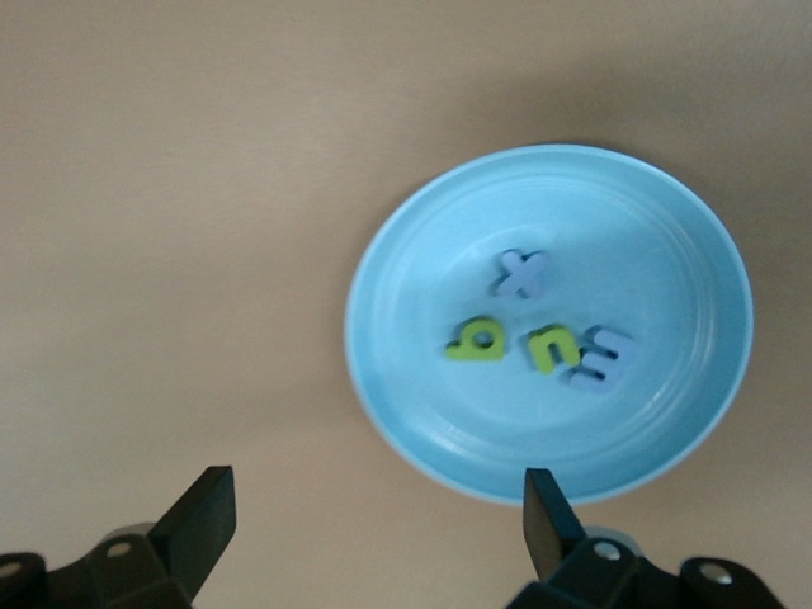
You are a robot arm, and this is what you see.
Input: Measure how far the blue plate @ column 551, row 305 is from the gripper's fingertips.
Output: 0.148 meters
